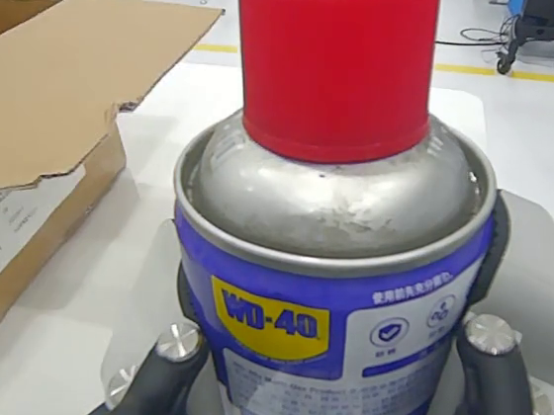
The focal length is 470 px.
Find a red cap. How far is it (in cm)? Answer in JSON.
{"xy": [338, 27], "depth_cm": 6.5}
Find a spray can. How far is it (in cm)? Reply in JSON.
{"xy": [334, 215], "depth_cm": 7.4}
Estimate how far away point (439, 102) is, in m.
0.57
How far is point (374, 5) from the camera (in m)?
0.06
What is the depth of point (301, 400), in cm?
9.2
